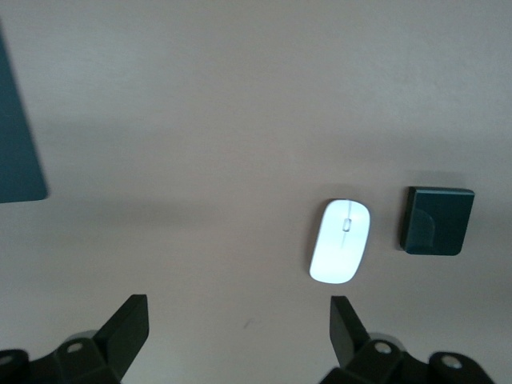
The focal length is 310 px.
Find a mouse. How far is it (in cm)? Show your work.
Pixel: (340, 246)
Endpoints: (318, 236), (364, 248)
Apparent size = √((364 - 318)² + (248 - 236)²) = 48 px
Physical size ≈ 5.7 cm
Distance from the camera = focal length · physical size / apparent size = 310 · 5.7 / 48 = 36.8 cm
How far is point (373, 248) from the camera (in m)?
0.394
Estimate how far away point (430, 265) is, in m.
0.400
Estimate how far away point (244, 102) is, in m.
0.345
